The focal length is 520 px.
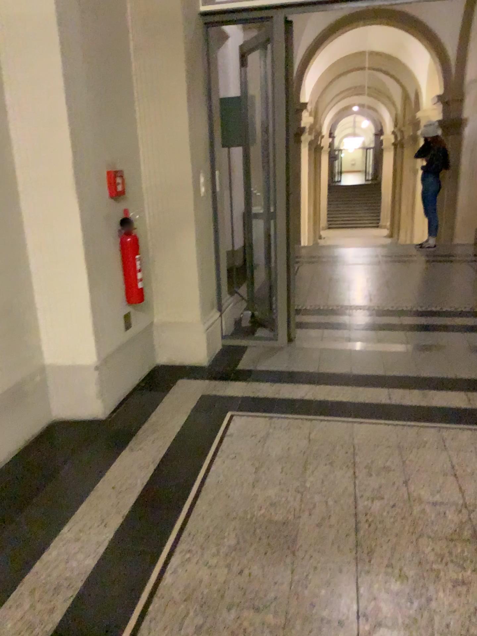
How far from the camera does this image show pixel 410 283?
4875 mm

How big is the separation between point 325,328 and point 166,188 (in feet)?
5.51

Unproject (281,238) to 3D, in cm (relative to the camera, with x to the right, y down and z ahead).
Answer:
(31, -52, 375)

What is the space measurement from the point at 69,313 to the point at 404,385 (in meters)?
1.90

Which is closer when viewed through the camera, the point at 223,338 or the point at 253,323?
the point at 223,338

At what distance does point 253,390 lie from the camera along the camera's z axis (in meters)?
3.04

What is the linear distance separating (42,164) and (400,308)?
3135 mm

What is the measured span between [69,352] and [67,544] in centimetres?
110

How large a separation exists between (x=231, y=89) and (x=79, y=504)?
3.34 meters

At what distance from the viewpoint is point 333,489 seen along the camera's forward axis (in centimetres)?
208

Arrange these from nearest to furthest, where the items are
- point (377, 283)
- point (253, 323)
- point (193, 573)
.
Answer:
1. point (193, 573)
2. point (253, 323)
3. point (377, 283)

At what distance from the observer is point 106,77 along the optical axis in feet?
8.98

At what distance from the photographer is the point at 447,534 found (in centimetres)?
181

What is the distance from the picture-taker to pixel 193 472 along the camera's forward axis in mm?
2229

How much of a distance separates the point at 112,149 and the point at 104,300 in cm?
82

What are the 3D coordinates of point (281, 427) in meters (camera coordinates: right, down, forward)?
(0.21, 0.57, 2.59)

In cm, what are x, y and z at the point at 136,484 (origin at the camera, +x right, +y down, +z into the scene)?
(-41, 71, 215)

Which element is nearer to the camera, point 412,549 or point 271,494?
point 412,549

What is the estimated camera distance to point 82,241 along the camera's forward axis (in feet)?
8.33

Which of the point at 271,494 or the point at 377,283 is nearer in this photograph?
the point at 271,494

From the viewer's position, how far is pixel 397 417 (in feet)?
8.66

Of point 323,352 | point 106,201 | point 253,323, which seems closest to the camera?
point 106,201

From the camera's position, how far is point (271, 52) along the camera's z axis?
10.8 ft
